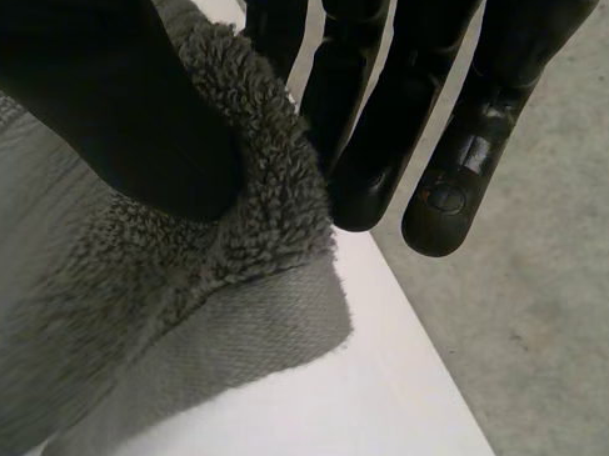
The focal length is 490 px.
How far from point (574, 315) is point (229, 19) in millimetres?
639

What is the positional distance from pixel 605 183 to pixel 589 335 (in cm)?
18.6

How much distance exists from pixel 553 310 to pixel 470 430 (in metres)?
0.195

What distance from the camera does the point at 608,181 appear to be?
58.6cm

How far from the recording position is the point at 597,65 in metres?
0.580

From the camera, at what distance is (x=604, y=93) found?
579 millimetres

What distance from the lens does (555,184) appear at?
0.613 metres

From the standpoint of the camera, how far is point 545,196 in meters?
0.620

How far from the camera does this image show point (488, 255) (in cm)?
66.2

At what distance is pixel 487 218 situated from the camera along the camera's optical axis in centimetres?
65.8

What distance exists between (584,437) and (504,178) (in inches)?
13.57

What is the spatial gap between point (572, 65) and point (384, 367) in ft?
1.372

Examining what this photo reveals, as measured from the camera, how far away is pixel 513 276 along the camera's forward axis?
649mm

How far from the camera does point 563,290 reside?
62.2 cm

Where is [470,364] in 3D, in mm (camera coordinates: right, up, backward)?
(231, -190, -688)

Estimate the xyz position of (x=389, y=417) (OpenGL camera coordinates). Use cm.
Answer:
(9.4, -21.1, -54.3)

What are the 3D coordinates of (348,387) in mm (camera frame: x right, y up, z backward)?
(45, -168, -514)

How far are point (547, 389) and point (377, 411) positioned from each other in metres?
0.261
